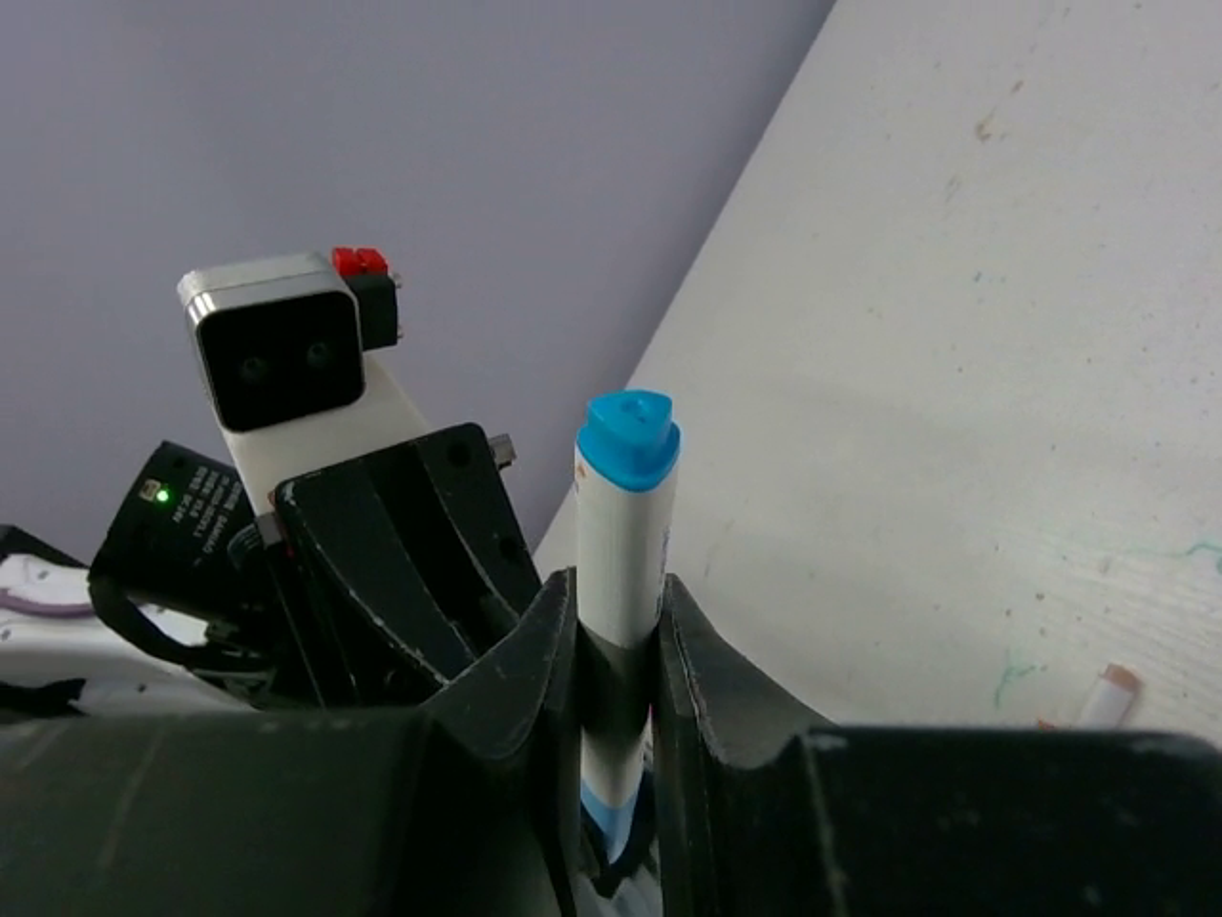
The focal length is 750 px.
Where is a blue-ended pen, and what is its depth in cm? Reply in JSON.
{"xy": [625, 472], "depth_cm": 9.2}
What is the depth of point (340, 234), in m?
0.662
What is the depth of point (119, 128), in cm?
58.0
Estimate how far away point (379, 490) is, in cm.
20.6
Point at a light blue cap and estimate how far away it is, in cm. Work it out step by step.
Pixel: (631, 434)
Edges: (587, 420), (676, 454)
Span in pixels = √((676 − 587)² + (454 − 420)²) = 95 px
Actual span ≈ 1.2 cm
Depth = focal length × actual span ÷ span in pixels = 750 × 1.2 ÷ 95 = 9.5 cm
